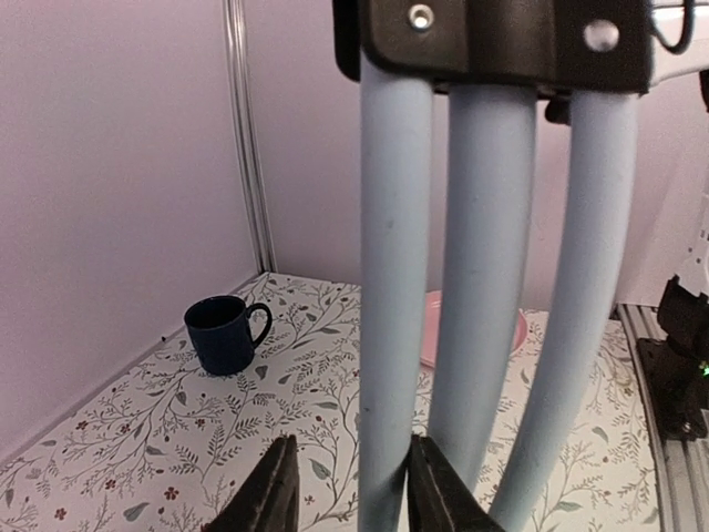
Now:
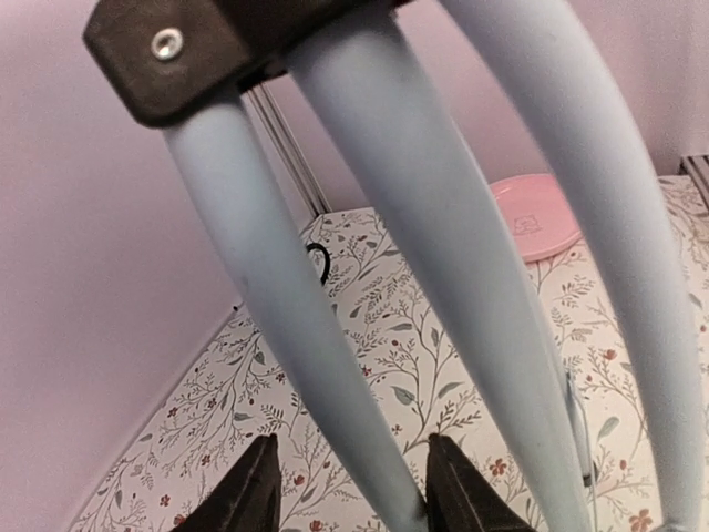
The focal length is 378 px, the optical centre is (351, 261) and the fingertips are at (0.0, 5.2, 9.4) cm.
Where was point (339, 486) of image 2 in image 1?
out of view
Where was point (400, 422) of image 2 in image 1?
[313, 494]
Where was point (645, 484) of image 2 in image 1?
out of view
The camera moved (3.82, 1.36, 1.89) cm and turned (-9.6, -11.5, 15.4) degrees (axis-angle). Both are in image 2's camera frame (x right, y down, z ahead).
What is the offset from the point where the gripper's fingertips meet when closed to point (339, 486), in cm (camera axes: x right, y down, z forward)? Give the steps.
Same point in image 1: out of view, so can't triangulate
Estimated depth ≈ 29.6 cm
Right of the camera ≈ -1.0 cm
Down from the camera ≈ 20.0 cm
From the fingertips = (right, down, depth) - fingertips = (-1.0, 20.0, 29.6) - (0.0, 5.2, 9.4) = (-1.0, 14.8, 20.2) cm
Would closing now pinch that exact spot? no
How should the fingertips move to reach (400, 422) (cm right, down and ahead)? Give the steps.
Same point in image 1: (313, 494)
Lens distortion: large, but it mostly cancels out here
With the camera's turn undone = (313, 494) rotated by (9.6, 11.5, -15.4) degrees = (439, 409)
Parallax in x = 439 - 400 = 39 px
Pixels from centre = 439 - 351 = 88 px
Depth = (focal length * move right - pixels from centre * move ahead) / parallax = (378 * 3.82 - 88 * 1.89) / 39 = (1443.96 - 166.32) / 39 = 1277.64 / 39 = 32.8 cm
Right of the camera ≈ 4.5 cm
Down from the camera ≈ 15.0 cm
From the fingertips = (right, down, depth) - fingertips = (4.5, 15.0, 32.8) - (0.0, 5.2, 9.4) = (4.5, 9.8, 23.4) cm
Would closing now pinch that exact spot? no
